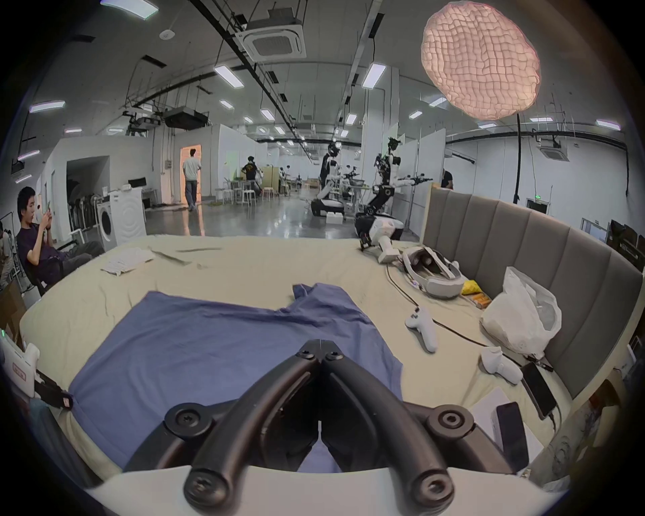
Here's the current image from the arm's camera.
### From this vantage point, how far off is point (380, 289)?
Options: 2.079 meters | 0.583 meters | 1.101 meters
0.583 meters

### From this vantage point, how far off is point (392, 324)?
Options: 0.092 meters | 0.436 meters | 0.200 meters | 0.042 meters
0.436 meters

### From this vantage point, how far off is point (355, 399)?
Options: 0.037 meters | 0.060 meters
0.060 meters

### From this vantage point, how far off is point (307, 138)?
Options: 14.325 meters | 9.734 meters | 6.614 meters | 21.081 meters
6.614 meters

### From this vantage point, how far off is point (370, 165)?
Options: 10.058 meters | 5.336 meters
5.336 meters

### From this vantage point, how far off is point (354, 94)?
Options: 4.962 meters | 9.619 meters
4.962 meters

